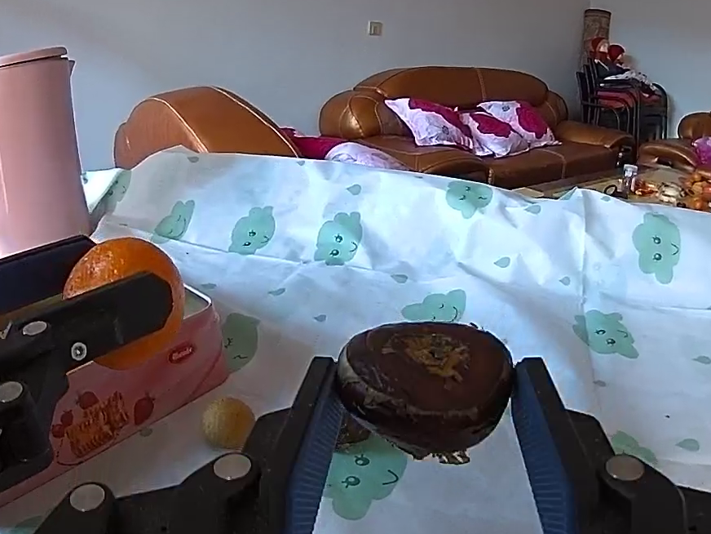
If you kept only the pixel columns with index above width / 2, would the pink kettle still be visible?
Answer: No.
Say someone nudges the pink kettle straight toward the middle of the picture. Would it slide left or right?
Answer: Right.
